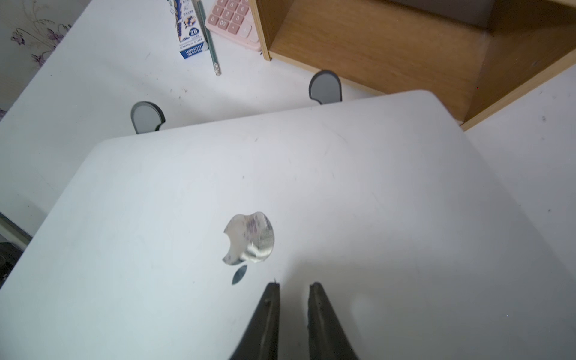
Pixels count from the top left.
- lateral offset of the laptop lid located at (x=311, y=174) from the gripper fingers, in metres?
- 0.014 m right
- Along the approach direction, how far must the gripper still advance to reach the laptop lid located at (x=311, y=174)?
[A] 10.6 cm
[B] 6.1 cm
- B
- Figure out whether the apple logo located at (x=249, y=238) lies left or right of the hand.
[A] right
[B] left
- B
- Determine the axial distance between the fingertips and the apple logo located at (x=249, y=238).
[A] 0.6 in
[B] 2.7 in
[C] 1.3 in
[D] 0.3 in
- C
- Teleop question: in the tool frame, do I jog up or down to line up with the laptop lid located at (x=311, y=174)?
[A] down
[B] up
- B
